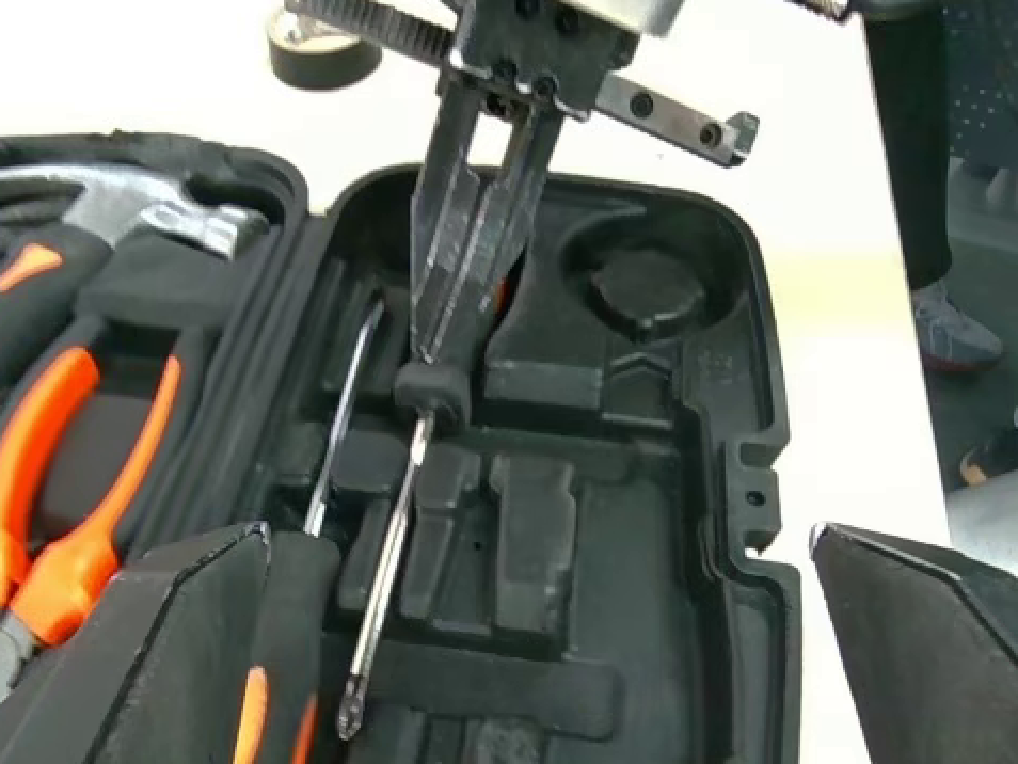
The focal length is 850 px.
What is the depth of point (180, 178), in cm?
29.3
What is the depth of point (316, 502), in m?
0.22
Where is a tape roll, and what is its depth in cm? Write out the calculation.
Position in the image: (321, 50)
Edge pixels: (269, 40), (363, 76)
Size in the image = sqrt((363 - 269)^2 + (76 - 40)^2) = 101 px
Physical size: about 4.2 cm
Depth = focal length * physical size / size in the image = 850 * 4.2 / 101 = 35.3 cm
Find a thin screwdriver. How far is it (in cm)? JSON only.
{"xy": [380, 573], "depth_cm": 21.0}
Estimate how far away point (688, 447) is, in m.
0.24
